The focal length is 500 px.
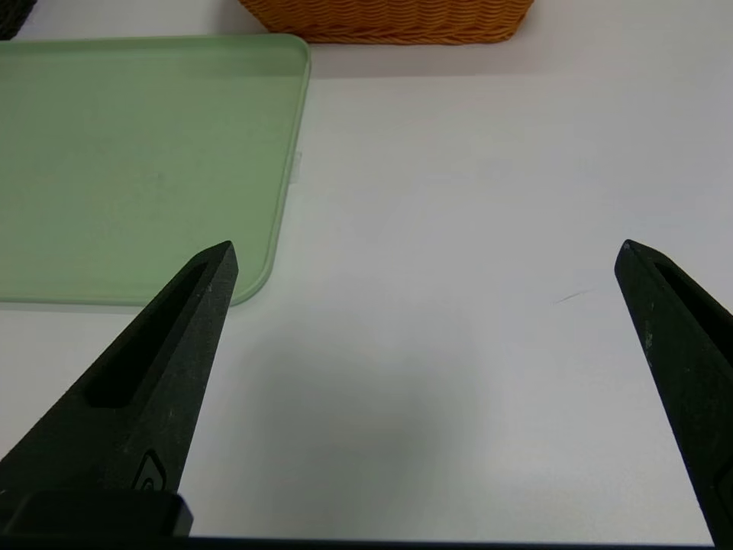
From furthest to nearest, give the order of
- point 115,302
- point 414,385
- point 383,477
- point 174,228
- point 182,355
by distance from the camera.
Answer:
point 174,228 > point 115,302 > point 414,385 > point 383,477 > point 182,355

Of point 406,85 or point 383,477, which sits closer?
point 383,477

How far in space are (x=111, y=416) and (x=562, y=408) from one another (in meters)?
0.268

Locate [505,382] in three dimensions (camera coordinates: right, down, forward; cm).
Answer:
(8.4, 6.5, 29.6)

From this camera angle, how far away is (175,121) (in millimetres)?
423

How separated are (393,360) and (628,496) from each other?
14.9cm

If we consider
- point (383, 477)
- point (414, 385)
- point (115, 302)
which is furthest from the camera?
point (115, 302)

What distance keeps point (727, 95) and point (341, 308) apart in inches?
13.77

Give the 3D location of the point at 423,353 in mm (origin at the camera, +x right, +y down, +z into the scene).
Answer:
(36, 49, 310)

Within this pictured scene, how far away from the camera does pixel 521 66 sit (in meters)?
0.419

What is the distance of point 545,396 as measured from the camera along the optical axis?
28.9 centimetres

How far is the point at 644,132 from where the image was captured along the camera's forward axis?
37.3 cm

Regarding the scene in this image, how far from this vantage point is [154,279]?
0.352 metres

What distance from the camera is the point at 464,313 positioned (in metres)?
0.320

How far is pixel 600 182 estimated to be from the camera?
35.6 centimetres

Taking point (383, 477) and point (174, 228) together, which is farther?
point (174, 228)

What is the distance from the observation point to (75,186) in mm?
400

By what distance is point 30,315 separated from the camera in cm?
35.2

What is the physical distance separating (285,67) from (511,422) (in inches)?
13.77

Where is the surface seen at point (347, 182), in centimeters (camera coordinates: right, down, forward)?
(-1.4, -7.1, 37.9)

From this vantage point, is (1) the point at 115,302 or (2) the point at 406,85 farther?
(2) the point at 406,85

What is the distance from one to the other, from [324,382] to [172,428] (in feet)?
0.749
